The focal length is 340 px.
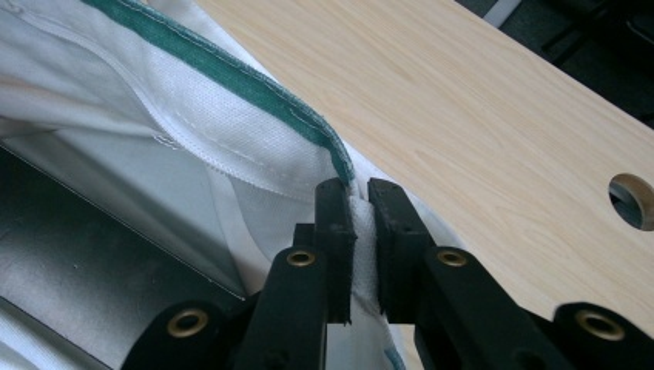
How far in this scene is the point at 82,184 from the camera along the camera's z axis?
0.206 meters

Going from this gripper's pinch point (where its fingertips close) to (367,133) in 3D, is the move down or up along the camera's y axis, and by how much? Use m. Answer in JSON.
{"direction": "up", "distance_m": 0.046}

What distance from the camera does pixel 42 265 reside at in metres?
0.140

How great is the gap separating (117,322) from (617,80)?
5.569 feet

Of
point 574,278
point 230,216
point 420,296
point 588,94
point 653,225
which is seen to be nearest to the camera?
point 420,296

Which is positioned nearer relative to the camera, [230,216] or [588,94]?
[230,216]

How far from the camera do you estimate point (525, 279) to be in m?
0.232

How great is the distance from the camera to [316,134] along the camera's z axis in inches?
4.80

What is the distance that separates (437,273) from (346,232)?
0.071 feet

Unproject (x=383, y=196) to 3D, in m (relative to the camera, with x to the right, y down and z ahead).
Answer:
(0.016, 0.003, 0.093)

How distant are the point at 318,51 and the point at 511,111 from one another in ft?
0.563

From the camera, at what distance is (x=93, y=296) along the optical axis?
13.8 cm

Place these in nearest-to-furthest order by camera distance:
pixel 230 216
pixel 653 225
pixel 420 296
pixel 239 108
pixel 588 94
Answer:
pixel 420 296
pixel 239 108
pixel 230 216
pixel 653 225
pixel 588 94

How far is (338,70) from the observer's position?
0.273 metres

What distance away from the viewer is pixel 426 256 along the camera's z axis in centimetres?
7.1

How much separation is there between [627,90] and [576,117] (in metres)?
1.351

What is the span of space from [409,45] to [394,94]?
0.058 meters

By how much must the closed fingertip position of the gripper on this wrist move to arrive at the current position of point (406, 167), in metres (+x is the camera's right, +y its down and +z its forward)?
(0.051, -0.019, 0.137)

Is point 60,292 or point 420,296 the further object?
point 60,292

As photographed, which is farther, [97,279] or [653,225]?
[653,225]

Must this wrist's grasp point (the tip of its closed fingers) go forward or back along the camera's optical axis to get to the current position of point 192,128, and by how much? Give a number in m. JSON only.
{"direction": "forward", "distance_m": 0.030}

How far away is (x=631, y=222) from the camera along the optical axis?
0.880 ft

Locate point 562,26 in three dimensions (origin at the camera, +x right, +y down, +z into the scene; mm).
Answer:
(935, -626, 1319)

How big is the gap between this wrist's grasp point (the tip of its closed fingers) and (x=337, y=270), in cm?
3.8

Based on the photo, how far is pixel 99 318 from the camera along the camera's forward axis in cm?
13.6

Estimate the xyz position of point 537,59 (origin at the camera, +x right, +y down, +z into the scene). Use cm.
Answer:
(19.9, -11.8, 31.3)

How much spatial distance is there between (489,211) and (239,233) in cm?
17.9
